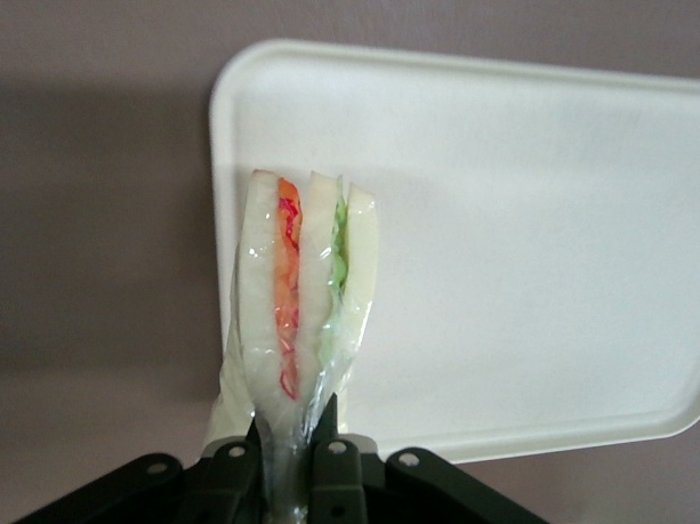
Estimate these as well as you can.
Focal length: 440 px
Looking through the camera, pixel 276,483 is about 12.1 cm away.
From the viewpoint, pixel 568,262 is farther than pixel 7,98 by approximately 8.7 cm.
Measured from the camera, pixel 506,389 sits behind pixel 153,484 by 21.8 cm.
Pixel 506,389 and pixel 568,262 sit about 10.3 cm from each other.
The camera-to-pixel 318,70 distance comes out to 21.3 cm.
